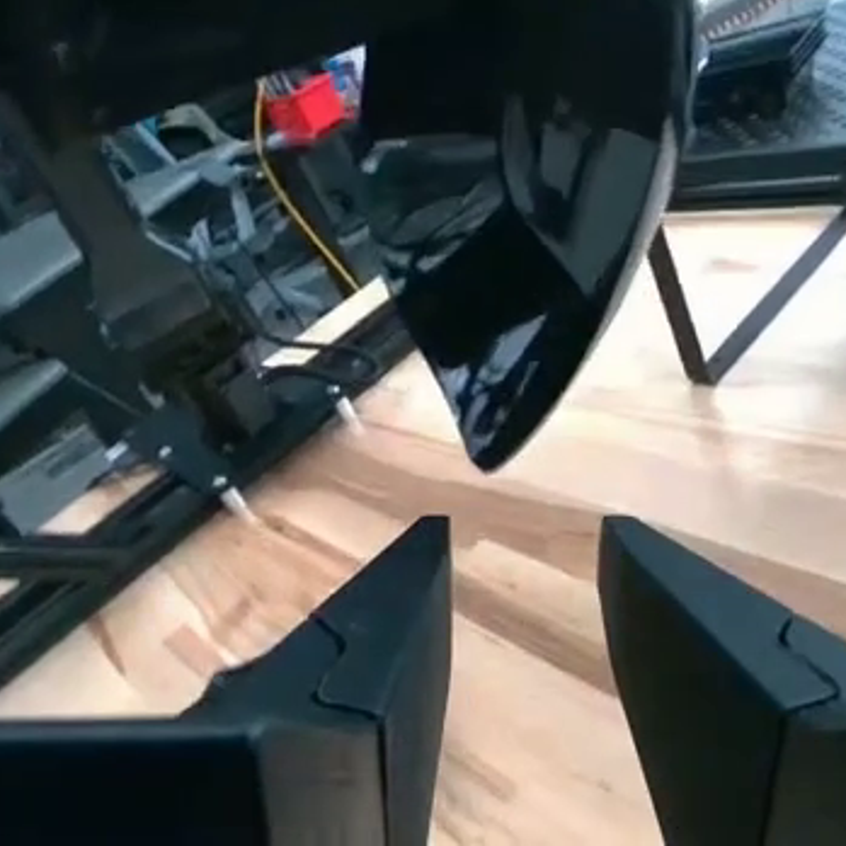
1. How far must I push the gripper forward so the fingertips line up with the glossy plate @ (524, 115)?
3.6 centimetres.
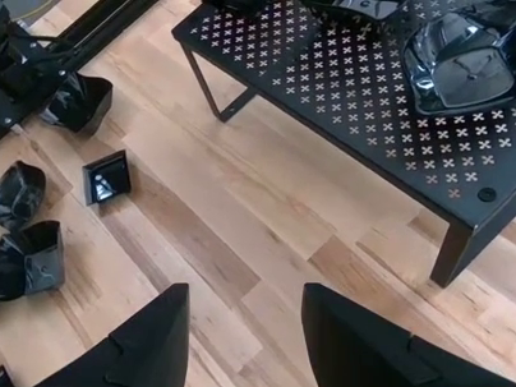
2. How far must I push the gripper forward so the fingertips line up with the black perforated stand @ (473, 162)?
16.5 centimetres.
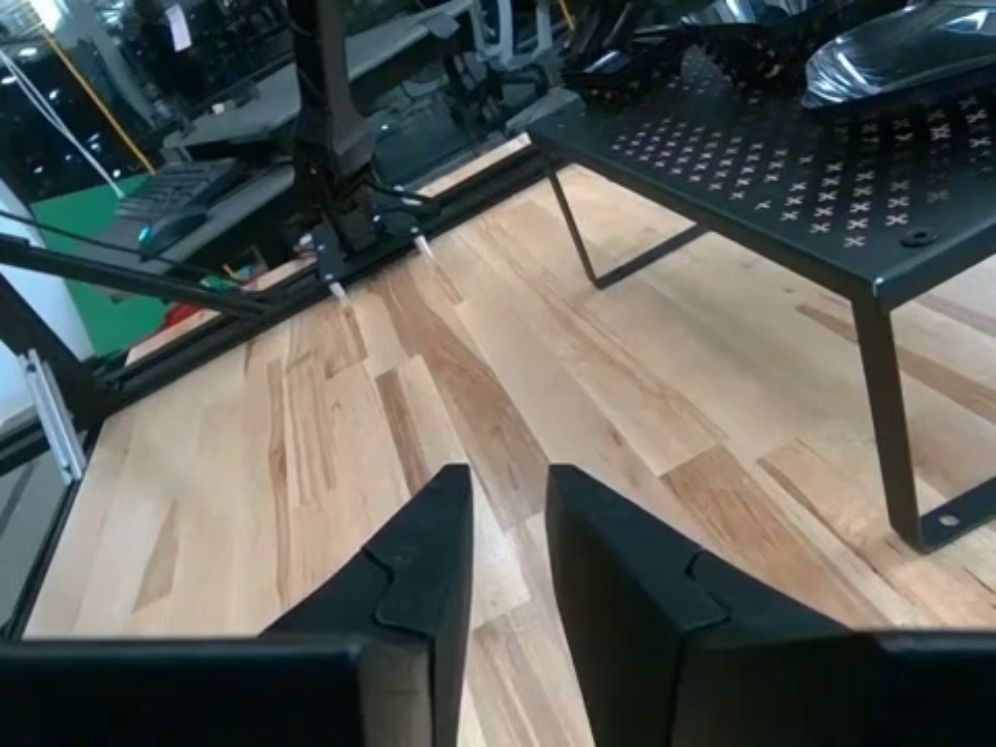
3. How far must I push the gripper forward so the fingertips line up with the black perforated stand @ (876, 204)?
14.1 centimetres.
